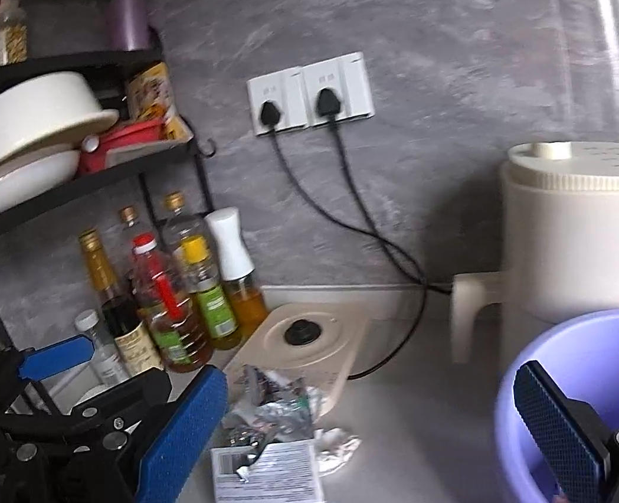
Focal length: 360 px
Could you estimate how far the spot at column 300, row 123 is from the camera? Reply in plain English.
About 18.9 inches.
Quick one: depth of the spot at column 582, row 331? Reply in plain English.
I'd estimate 7.3 inches.
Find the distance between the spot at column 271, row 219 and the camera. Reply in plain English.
Depth: 22.6 inches.
